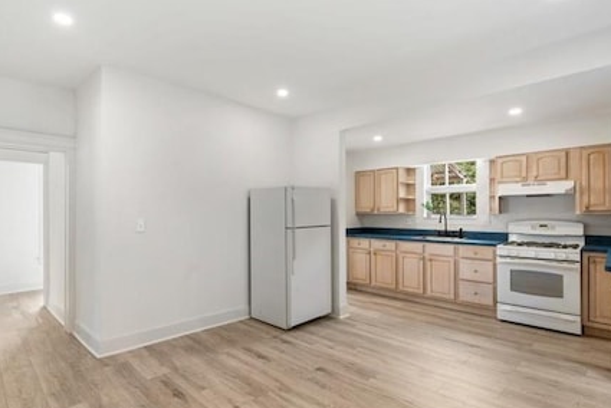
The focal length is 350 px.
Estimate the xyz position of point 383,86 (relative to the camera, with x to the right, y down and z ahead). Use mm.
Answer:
(820, -1243, 3796)

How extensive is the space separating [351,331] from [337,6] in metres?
3.18

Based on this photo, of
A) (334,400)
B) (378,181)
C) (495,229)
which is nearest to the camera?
(334,400)

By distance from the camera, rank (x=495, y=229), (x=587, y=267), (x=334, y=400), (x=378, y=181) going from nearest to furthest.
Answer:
(x=334, y=400), (x=587, y=267), (x=495, y=229), (x=378, y=181)

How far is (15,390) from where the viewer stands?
258 cm

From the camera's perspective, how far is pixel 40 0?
7.31 feet

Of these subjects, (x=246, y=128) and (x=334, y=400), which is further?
(x=246, y=128)

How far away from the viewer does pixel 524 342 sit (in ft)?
11.9

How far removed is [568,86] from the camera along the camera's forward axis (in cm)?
317

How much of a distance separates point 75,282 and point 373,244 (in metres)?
4.09

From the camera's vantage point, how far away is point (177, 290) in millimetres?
3680

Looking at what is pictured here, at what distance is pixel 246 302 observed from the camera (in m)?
4.38

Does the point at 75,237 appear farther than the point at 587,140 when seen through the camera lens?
No

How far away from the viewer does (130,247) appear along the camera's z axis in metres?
3.36

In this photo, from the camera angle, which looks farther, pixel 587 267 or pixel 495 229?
pixel 495 229

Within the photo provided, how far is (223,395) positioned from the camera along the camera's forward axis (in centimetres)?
254

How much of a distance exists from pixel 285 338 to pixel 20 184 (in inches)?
203

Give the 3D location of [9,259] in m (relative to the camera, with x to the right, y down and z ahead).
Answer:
(-4.71, 0.88, 5.47)

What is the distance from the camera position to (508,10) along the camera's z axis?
2.45m

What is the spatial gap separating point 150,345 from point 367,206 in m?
4.17

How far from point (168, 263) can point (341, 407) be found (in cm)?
220

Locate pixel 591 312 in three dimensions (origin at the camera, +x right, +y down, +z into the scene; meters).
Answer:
(3.04, 1.16, 3.83)

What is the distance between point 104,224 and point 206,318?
151 centimetres
